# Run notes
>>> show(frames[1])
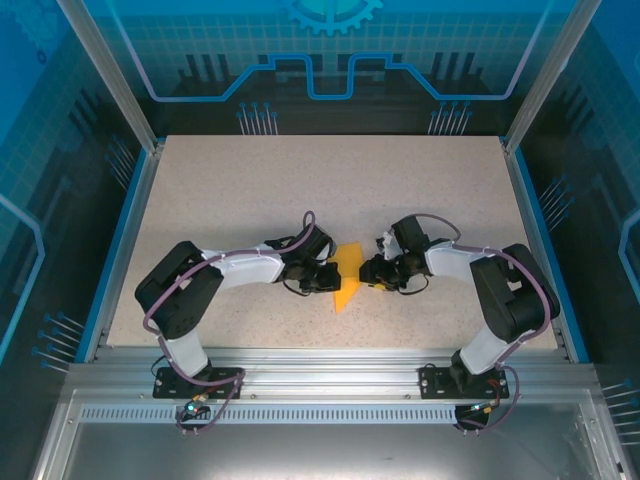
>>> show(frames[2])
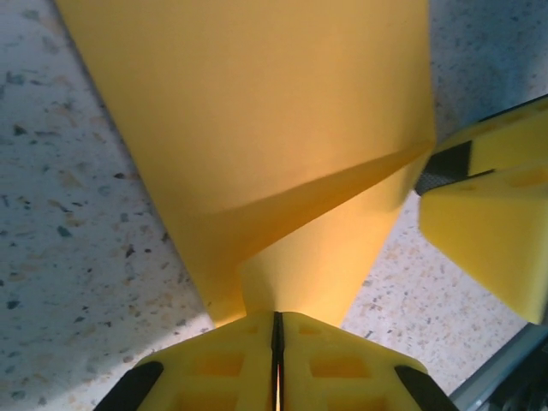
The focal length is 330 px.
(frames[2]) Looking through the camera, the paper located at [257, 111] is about 88 millimetres away.
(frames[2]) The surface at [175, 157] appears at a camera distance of 83 millimetres.
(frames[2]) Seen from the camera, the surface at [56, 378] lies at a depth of 83 millimetres.
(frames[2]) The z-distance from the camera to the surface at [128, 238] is 83 millimetres.
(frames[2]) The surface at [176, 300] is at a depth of 95 millimetres.
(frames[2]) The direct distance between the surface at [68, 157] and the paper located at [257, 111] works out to 46 millimetres.
